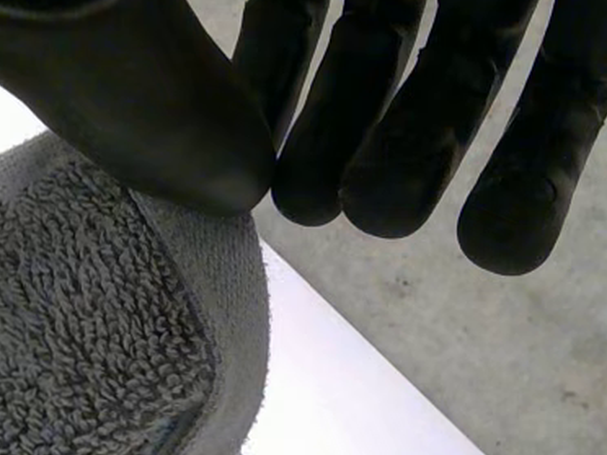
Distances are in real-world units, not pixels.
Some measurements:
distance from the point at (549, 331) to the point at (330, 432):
11 inches
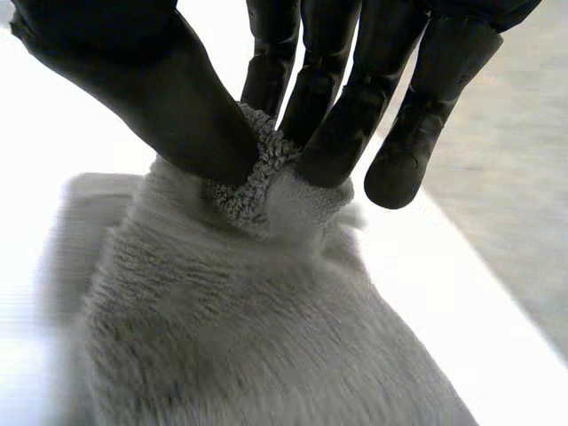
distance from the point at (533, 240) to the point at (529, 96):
10 inches
